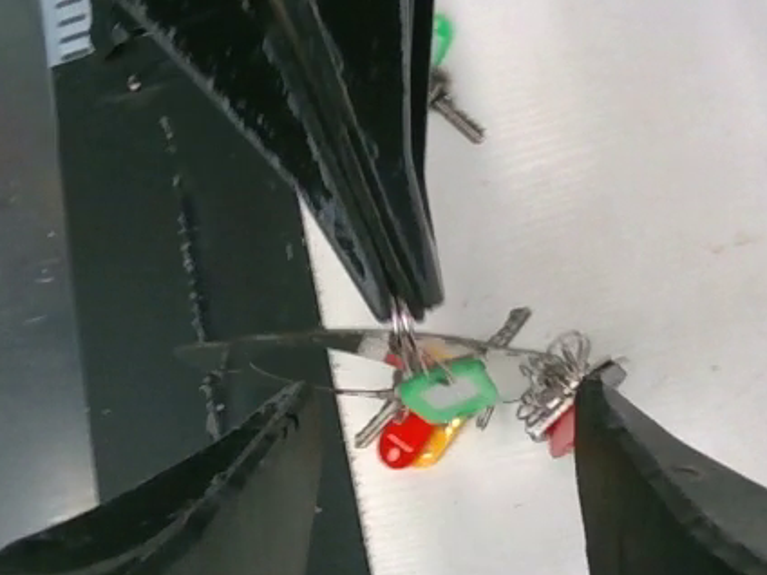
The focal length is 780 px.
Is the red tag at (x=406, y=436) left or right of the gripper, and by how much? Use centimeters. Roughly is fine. Left by 2 centimeters
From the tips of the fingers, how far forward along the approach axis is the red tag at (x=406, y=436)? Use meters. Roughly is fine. ~0.10 meters
